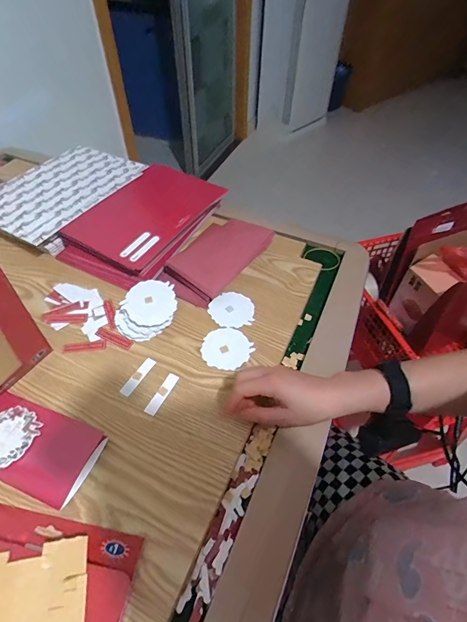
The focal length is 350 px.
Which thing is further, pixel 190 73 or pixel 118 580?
pixel 190 73

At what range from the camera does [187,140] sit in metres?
1.82

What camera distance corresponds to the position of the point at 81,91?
1082 mm

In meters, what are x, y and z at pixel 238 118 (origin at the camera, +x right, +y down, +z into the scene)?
(0.028, -1.063, 1.954)

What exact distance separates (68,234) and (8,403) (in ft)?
0.89

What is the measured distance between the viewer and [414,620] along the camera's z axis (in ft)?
0.92

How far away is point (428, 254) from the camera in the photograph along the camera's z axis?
752 millimetres

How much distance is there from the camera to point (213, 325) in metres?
0.52

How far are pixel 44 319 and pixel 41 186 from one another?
0.28 m

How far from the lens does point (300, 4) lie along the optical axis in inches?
57.25

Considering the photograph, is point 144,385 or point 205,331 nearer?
point 144,385

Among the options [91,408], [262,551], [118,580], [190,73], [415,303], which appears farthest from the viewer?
[190,73]

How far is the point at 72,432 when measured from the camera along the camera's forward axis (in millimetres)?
404

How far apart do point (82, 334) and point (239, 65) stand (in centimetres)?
181.7

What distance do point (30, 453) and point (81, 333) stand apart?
17.0 cm

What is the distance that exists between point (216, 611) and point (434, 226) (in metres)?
0.78

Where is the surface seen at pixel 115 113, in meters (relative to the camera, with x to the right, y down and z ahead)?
(-0.390, -0.653, 1.173)

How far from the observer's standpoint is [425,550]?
0.30m

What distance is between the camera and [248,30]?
1637 mm

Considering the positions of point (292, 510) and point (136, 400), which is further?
point (292, 510)

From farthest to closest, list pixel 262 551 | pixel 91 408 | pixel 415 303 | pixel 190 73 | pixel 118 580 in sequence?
pixel 190 73, pixel 415 303, pixel 262 551, pixel 91 408, pixel 118 580

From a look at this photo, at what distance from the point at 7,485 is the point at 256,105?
7.267 ft

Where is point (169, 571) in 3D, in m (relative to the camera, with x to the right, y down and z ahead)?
(-0.060, 0.245, 0.333)
